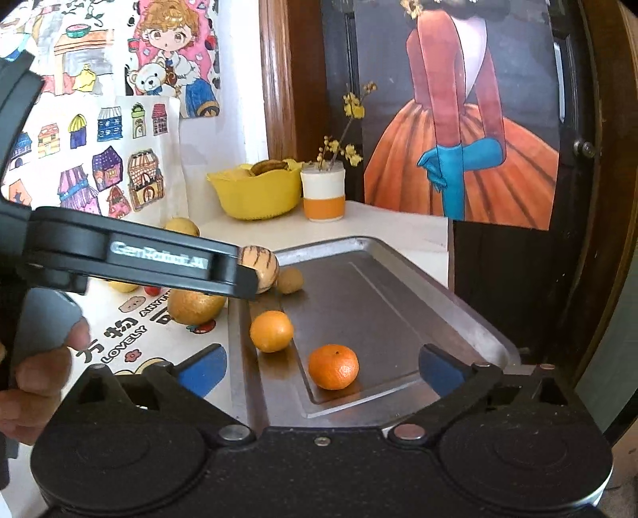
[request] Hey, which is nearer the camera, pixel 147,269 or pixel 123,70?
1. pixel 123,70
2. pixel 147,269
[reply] 2
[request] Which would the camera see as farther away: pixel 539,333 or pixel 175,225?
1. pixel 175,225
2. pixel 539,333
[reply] 2
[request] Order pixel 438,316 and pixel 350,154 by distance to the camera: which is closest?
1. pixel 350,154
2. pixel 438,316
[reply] 2
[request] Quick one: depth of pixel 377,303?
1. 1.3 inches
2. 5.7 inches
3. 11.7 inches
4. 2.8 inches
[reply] 3
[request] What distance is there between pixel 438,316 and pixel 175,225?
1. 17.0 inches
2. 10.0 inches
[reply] 1
